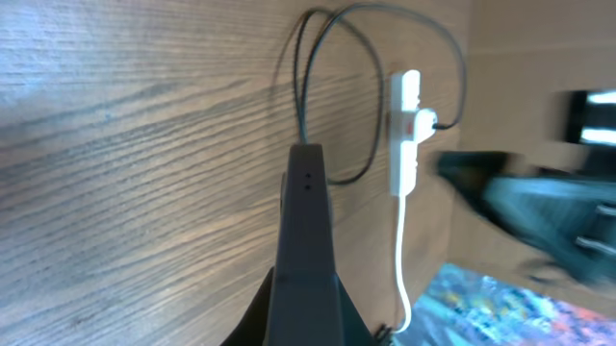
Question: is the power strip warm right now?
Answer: Can't tell its temperature from a photo.

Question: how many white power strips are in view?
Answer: There is one white power strip.

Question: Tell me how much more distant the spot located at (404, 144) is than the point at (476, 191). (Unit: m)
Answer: 0.230 m

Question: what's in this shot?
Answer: A wood-grain surface with a dark cable looping across it to a white power strip, a black gripper part in the foreground, a blurry dark object on the right and something colorful at the lower right.

